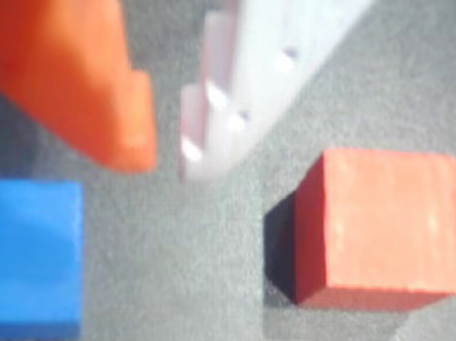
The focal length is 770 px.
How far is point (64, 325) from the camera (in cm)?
16.2
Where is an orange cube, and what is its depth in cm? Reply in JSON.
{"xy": [377, 212], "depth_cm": 16.7}
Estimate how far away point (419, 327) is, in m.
0.194
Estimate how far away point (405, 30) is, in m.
0.213
